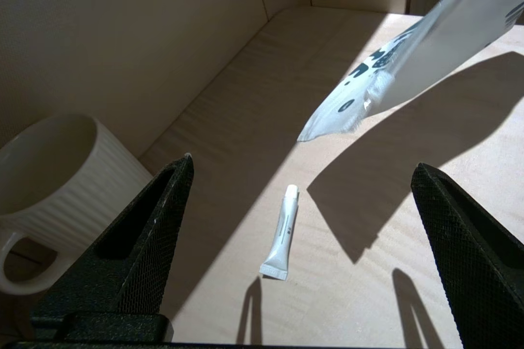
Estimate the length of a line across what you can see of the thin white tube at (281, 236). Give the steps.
Physical size: about 7.9 cm
Endpoints: (272, 278), (293, 184)
Size in pixels = sqrt((293 - 272)^2 + (278 - 184)^2) = 96 px
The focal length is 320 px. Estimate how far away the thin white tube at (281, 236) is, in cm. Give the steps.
Distance = focal length * physical size / size in pixels = 320 * 7.9 / 96 = 26.3 cm
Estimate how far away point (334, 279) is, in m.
0.22
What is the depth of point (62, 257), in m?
0.23
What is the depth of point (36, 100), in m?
0.24
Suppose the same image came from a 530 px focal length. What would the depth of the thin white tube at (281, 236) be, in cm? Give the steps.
Distance = focal length * physical size / size in pixels = 530 * 7.9 / 96 = 43.6 cm
